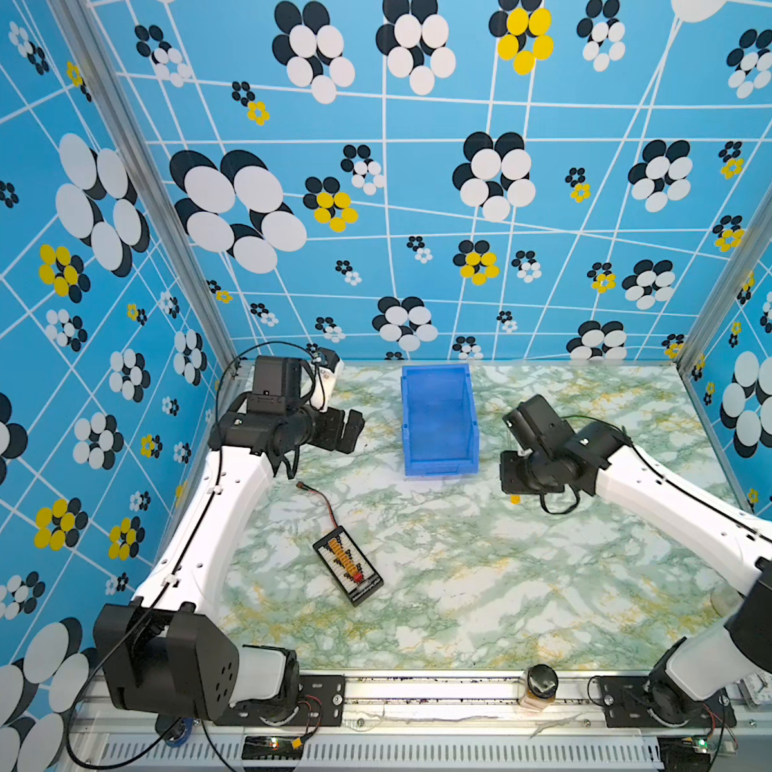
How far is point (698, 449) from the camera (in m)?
1.053
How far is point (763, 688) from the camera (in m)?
0.738
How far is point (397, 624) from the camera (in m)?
0.830
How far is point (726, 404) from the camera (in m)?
1.110
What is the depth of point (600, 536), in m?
0.929
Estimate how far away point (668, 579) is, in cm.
87.3
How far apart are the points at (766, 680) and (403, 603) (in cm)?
59.4
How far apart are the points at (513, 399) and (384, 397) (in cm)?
31.5
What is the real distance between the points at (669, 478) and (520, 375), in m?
0.706
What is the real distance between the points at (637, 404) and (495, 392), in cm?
33.8
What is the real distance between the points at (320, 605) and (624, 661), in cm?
53.0
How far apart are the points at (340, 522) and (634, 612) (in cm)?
56.9
